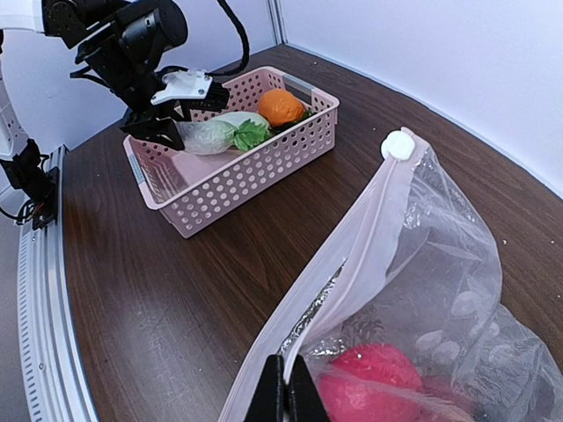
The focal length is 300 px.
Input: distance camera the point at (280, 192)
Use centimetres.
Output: 42.2 centimetres.
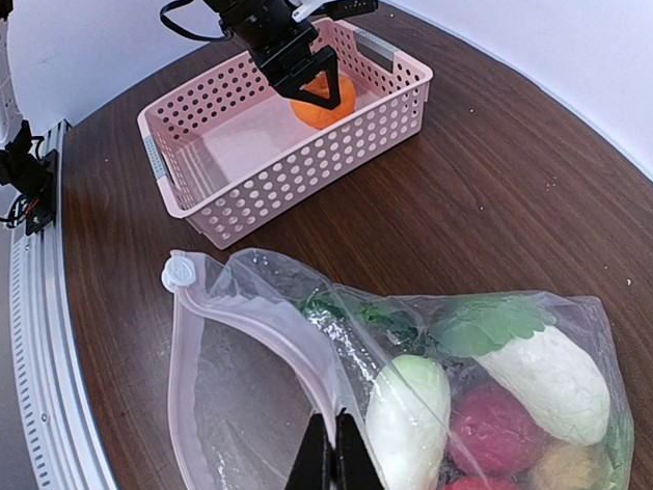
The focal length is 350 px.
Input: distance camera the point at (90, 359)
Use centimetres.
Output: 31.6 centimetres.
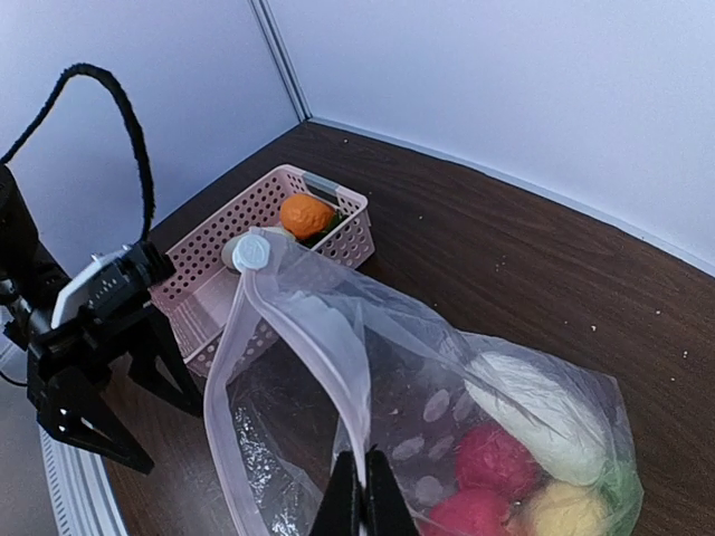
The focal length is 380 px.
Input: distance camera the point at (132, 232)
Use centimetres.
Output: 77.9 centimetres.
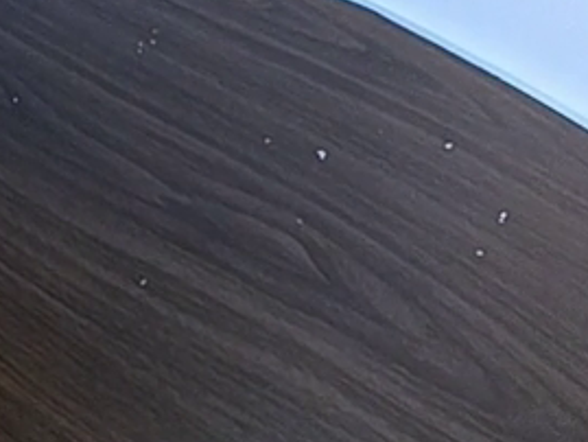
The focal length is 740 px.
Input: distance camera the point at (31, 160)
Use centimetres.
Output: 38.4 centimetres.
